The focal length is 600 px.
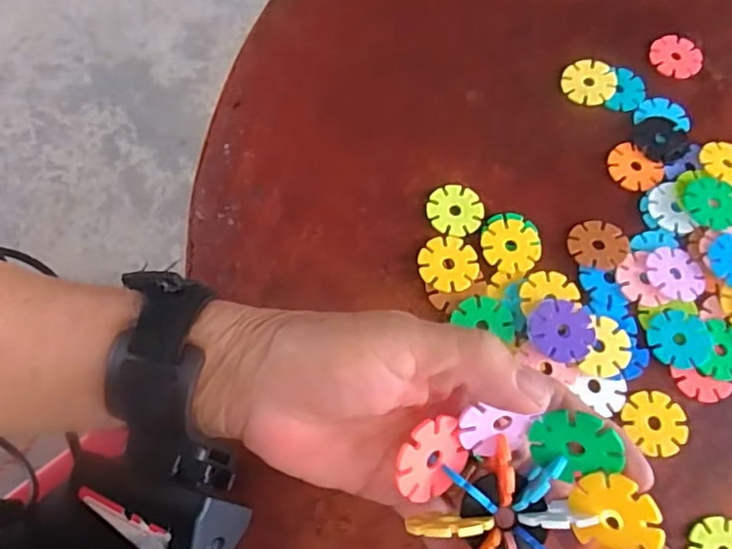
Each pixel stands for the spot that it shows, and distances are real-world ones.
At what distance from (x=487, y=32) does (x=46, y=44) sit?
924mm

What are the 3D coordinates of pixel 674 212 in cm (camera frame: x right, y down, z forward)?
(17.3, -3.5, 34.2)

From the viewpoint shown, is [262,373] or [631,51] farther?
[631,51]

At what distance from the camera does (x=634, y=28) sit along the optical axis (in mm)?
395

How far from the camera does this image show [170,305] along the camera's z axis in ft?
0.723

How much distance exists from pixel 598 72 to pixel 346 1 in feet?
0.545

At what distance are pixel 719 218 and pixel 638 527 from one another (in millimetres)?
202

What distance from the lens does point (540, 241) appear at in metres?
0.334

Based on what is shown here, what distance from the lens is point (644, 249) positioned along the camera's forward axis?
33.5 centimetres

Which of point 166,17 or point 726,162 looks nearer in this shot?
point 726,162

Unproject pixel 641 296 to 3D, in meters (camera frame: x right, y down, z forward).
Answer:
(0.147, 0.012, 0.323)

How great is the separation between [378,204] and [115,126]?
77.5 centimetres

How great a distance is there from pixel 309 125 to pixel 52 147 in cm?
76.1

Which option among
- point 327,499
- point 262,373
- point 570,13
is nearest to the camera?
point 262,373

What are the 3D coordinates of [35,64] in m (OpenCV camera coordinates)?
(-0.554, -0.352, 1.008)

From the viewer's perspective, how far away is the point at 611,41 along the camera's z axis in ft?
1.273

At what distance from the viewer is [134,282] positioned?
22.5cm

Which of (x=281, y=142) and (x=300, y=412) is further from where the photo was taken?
(x=281, y=142)

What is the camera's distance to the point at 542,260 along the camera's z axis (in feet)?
1.083

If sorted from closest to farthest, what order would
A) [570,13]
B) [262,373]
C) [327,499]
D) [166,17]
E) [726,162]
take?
[262,373] → [327,499] → [726,162] → [570,13] → [166,17]

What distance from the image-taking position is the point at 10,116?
3.198 ft

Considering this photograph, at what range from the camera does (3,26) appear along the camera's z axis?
103.5 centimetres

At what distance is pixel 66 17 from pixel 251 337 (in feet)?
3.521
